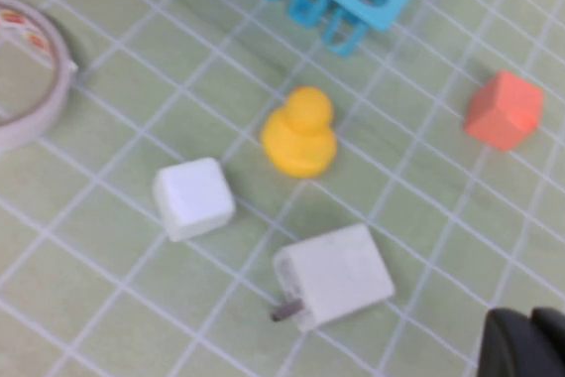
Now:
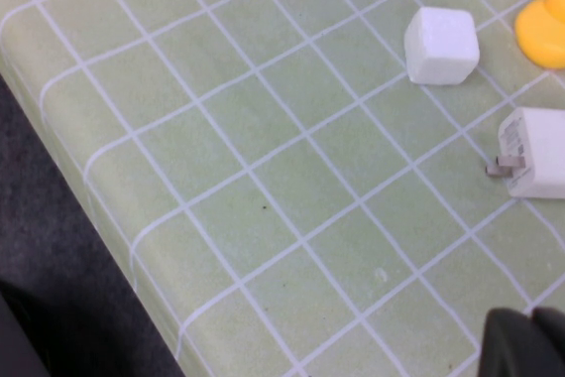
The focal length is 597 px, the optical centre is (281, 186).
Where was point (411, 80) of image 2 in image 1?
[173, 241]
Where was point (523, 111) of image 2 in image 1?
[289, 251]
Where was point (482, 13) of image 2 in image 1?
[227, 135]
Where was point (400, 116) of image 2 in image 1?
[172, 285]
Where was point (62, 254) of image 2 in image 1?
out of view
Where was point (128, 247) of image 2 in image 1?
out of view
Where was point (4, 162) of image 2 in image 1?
out of view
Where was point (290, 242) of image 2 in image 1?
out of view
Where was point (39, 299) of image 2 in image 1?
out of view
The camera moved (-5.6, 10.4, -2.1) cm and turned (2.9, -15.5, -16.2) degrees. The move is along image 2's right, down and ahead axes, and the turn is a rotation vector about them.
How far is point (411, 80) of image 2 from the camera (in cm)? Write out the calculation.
In image 1: (173, 241)
Lens distortion: small
Corrected for the turn = (173, 241) rotated by (-2.9, 15.5, 16.2) degrees = (318, 261)
Disparity in y = 261 - 80 = 181 px
Pixels from centre = 261 - 186 = 75 px
Depth = (focal length · move down - pixels from centre · move ahead) / disparity = (597 · 10.4 - 75 · (-2.1)) / 181 = (6208.8 - (-157.5)) / 181 = 6366.3 / 181 = 35.2 cm
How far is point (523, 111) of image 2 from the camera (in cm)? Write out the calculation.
In image 1: (289, 251)
Lens distortion: small
Corrected for the turn = (289, 251) rotated by (-2.9, 15.5, 16.2) degrees = (429, 308)
Disparity in y = 308 - 111 = 197 px
Pixels from centre = 308 - 186 = 122 px
Depth = (focal length · move down - pixels from centre · move ahead) / disparity = (597 · 10.4 - 122 · (-2.1)) / 197 = (6208.8 - (-256.2)) / 197 = 6465 / 197 = 32.8 cm
